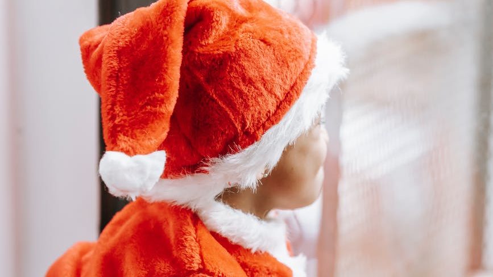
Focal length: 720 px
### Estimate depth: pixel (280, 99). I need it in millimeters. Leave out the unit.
722

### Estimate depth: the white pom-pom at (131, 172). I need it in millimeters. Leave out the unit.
625

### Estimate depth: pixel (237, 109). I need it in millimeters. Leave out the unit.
709

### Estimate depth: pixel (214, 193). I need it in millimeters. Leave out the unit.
759

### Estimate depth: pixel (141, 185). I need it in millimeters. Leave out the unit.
638

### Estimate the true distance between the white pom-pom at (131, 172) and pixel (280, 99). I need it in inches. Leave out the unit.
7.0

